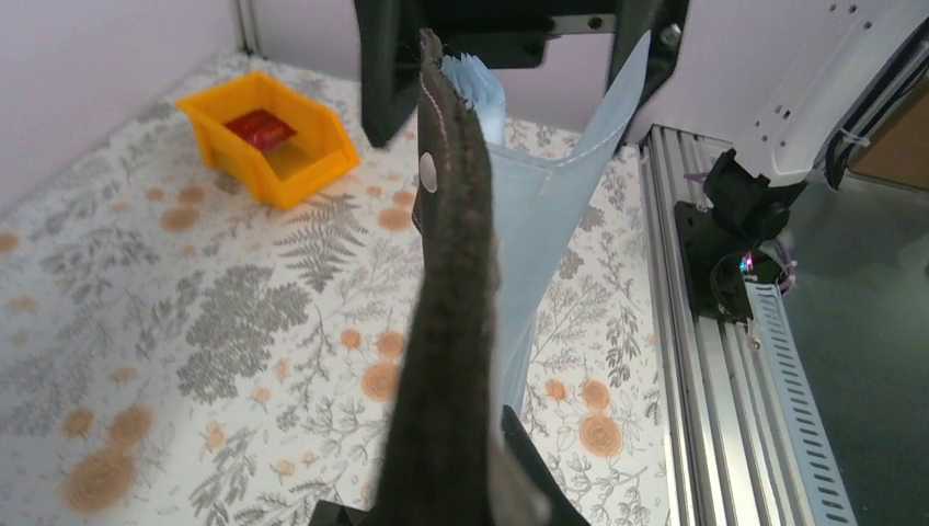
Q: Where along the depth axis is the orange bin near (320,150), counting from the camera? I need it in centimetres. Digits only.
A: 60.5
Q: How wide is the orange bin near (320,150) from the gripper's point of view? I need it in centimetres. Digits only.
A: 16.7
